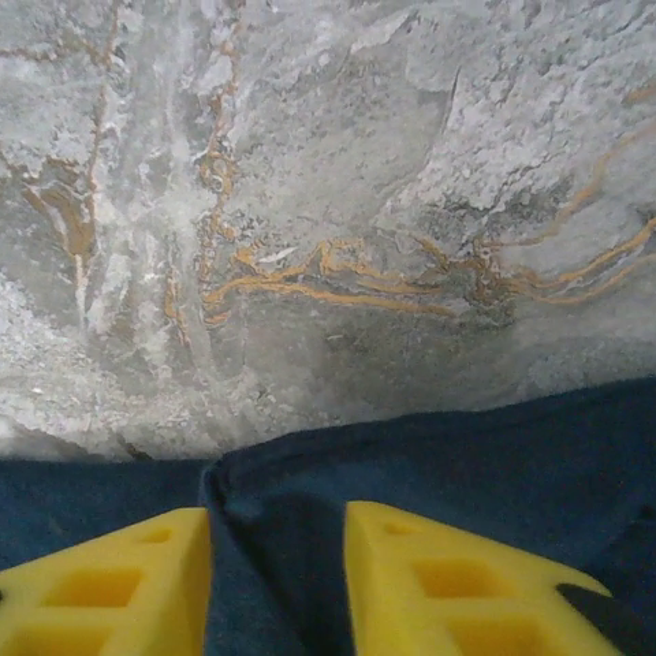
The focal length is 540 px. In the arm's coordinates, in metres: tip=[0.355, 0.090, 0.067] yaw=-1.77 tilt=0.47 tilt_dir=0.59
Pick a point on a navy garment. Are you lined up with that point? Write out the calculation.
Navy garment: pixel (588, 479)
Where the gripper would land: (340, 444)
Error right in the image ≈ 0.056 m
Error up in the image ≈ -0.002 m
Image right, in the arm's axes = (cos(yaw), sin(yaw)) = (cos(-1.77), sin(-1.77)) = (-0.198, -0.980)
Image up, in the arm's axes = (-sin(yaw), cos(yaw)) = (0.980, -0.198)
Move = error right × image right + error up × image up = 0.056 × (-0.198, -0.980) + (-0.002) × (0.980, -0.198) = (-0.013, -0.054) m
Goal = tip + move = (0.355, 0.090) + (-0.013, -0.054) = (0.342, 0.036) m
Distance to move = √((-0.013)² + (-0.054)²) = 0.056 m
Lined up (within 0.02 m)? 0.056 ≥ 0.02, so no
